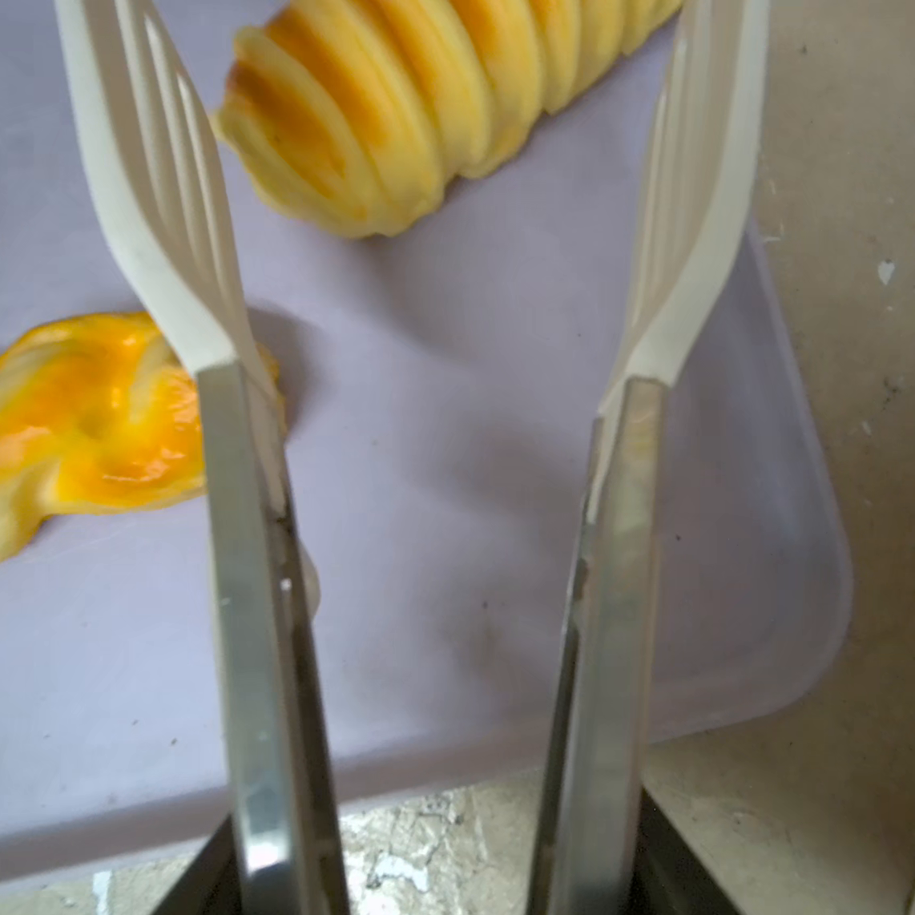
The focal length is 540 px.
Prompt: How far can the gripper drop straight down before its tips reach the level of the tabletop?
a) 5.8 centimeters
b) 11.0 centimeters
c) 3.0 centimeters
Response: a

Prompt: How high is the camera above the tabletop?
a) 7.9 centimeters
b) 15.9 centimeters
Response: b

